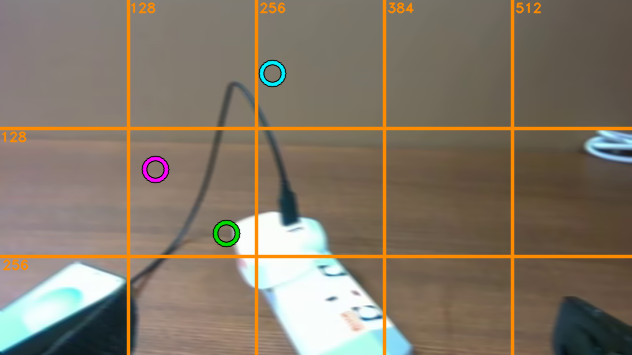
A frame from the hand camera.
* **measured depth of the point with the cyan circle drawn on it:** 61.1cm
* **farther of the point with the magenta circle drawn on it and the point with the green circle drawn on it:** the point with the magenta circle drawn on it
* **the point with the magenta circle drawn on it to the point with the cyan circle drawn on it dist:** 20.3cm
